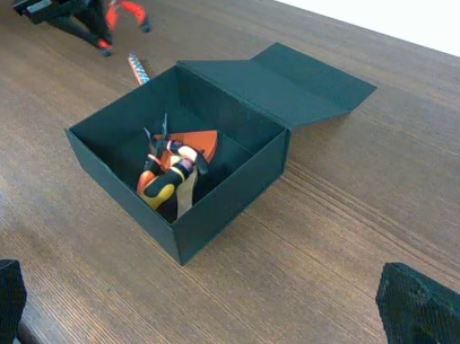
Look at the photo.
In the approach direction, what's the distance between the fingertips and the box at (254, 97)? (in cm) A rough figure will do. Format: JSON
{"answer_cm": 39}
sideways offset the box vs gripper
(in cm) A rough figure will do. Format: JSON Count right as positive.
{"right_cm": 7}
